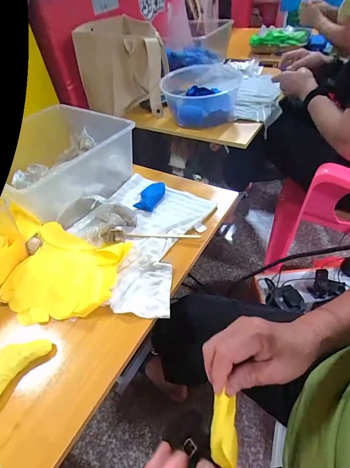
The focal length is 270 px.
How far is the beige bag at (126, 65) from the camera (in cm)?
84.5
